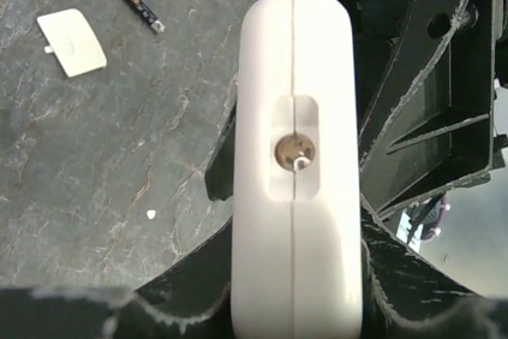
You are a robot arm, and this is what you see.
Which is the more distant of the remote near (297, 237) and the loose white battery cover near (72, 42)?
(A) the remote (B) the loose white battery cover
B
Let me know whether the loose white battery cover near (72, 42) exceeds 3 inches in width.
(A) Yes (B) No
B
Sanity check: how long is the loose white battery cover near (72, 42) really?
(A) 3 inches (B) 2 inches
B
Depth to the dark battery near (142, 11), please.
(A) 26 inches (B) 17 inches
B
